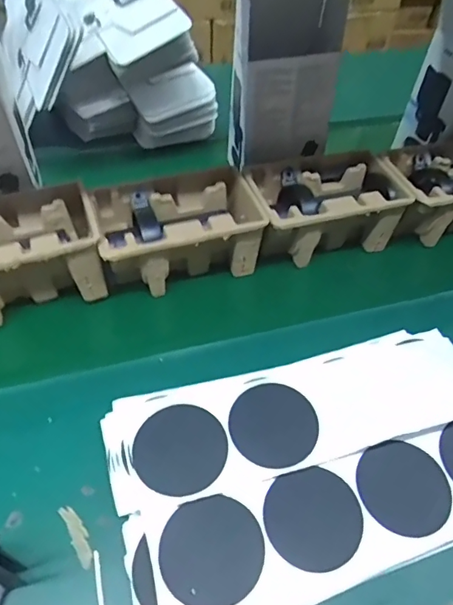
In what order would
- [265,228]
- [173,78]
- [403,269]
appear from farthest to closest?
[173,78] > [403,269] > [265,228]

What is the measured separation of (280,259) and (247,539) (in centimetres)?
40.2

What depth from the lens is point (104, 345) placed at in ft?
2.247

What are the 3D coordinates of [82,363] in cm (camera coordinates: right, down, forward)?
(-21.3, 9.1, 68.6)

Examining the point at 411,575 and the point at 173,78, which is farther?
the point at 173,78

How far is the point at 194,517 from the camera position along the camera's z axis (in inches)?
16.87

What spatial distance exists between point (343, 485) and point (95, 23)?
920 millimetres

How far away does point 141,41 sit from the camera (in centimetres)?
83.8

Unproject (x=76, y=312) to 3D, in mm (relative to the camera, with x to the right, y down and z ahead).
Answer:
(-212, 14, 656)

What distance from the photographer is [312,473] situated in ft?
1.503

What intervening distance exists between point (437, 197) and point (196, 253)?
14.16 inches

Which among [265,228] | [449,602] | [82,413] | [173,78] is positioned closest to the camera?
[449,602]

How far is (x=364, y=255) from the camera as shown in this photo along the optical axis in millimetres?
734

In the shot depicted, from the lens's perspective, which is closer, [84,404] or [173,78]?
[84,404]

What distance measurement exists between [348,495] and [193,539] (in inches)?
6.14

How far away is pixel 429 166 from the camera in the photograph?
737 mm

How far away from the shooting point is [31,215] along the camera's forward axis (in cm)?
63.9

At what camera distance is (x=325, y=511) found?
0.439 metres

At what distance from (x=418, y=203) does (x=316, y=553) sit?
0.490 meters

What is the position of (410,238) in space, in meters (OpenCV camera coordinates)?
(0.307, -0.107, 0.754)

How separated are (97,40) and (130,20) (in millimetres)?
109

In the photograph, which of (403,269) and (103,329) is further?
(403,269)

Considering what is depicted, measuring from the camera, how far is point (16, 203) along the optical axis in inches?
25.68
